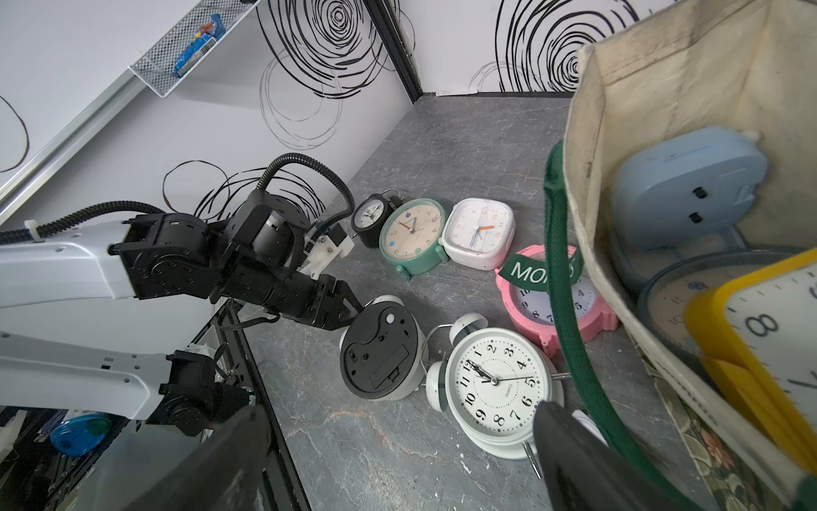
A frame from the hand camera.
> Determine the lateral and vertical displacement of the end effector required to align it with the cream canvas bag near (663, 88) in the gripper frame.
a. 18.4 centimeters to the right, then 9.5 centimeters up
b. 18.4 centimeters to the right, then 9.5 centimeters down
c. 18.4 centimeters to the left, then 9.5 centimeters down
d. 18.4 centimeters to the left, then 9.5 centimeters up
a
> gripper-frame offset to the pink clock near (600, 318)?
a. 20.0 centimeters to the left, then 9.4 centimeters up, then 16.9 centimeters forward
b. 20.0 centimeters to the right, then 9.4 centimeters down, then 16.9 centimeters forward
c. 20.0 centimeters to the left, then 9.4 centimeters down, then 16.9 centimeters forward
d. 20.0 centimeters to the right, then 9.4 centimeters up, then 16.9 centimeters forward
b
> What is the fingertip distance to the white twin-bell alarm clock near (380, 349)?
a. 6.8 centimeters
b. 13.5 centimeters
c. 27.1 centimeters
c
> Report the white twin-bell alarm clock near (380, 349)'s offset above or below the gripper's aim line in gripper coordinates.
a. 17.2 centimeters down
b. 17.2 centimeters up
a
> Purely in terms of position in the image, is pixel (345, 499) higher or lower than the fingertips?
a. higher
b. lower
b
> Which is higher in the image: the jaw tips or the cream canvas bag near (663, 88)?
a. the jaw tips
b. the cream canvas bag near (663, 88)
b
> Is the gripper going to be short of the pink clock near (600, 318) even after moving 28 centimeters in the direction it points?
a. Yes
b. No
b
